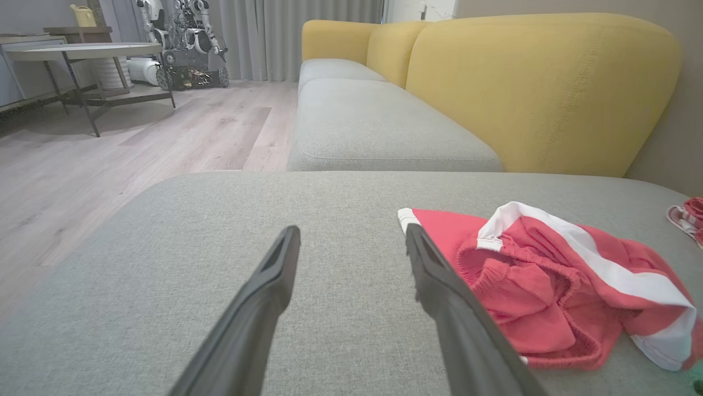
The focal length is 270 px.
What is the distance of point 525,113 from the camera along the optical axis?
67.6 centimetres

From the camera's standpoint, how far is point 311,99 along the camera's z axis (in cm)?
103.7

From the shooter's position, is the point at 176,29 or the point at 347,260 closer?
the point at 347,260

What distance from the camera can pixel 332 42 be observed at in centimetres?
256.2

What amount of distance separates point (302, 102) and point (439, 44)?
646 mm

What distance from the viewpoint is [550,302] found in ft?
0.653

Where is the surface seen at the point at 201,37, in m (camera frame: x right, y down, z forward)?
(-1.563, -1.791, 2.714)

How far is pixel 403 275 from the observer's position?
26.7cm

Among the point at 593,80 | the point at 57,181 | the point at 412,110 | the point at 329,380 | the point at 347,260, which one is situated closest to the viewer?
the point at 329,380

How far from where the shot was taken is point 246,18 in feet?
9.994

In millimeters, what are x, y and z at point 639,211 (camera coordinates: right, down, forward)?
(460, 3, 408)

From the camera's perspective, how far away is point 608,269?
22.3 cm

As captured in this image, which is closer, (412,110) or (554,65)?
(554,65)

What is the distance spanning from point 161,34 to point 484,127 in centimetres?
348.5

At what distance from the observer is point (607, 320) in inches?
8.65

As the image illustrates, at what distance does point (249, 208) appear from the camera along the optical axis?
0.357 metres

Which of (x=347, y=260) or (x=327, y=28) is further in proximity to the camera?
(x=327, y=28)

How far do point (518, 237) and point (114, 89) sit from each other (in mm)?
3438

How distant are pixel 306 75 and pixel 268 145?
0.616 meters

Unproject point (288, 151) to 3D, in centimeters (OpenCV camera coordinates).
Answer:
(-35.7, -33.1, 152.0)

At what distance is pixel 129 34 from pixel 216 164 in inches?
118.16

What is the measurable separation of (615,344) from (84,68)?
3.759m

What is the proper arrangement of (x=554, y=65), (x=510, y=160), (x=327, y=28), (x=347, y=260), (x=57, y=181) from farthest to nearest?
(x=327, y=28), (x=57, y=181), (x=510, y=160), (x=554, y=65), (x=347, y=260)
